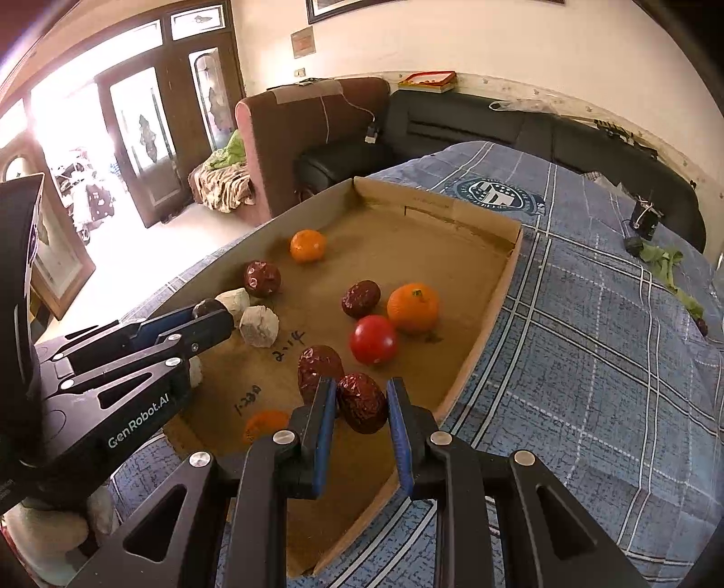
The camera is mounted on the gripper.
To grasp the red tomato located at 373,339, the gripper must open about one inch.
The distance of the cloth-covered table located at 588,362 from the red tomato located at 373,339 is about seven inches.
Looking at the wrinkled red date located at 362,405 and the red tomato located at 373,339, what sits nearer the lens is the wrinkled red date.
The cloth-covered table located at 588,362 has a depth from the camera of six inches.
